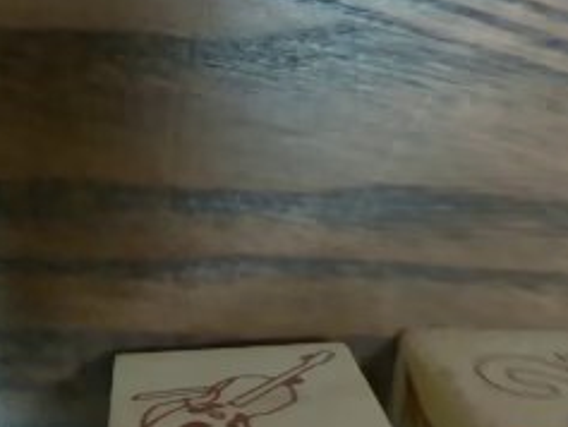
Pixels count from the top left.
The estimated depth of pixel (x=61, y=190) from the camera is 94mm.
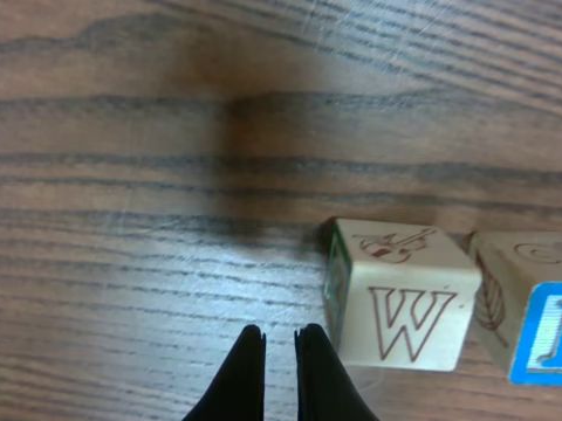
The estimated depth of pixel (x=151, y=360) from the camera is 128mm.
